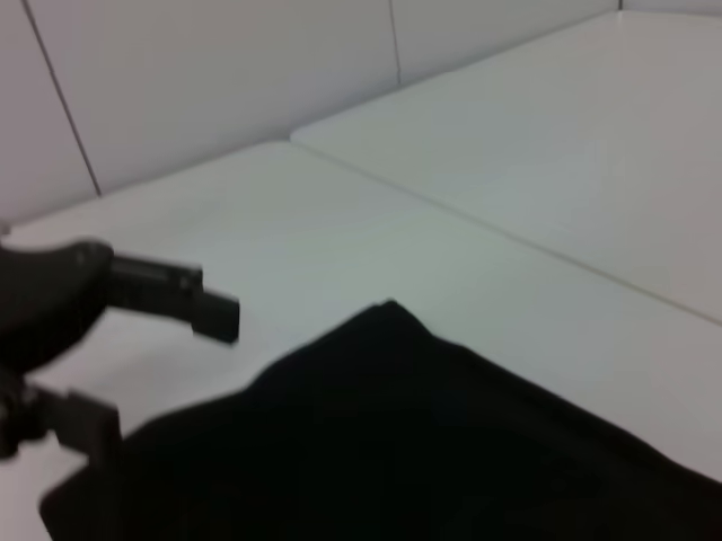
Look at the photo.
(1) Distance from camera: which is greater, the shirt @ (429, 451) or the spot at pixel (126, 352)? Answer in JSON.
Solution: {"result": "spot at pixel (126, 352)"}
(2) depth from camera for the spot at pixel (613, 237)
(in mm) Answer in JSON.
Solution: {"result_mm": 478}
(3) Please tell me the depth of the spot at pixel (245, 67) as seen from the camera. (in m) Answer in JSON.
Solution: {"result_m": 0.735}
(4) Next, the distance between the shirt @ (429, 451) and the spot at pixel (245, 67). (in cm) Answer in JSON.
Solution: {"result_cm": 53.5}
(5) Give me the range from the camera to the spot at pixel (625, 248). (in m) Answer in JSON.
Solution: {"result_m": 0.462}
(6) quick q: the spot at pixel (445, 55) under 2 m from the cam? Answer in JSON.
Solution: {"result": true}
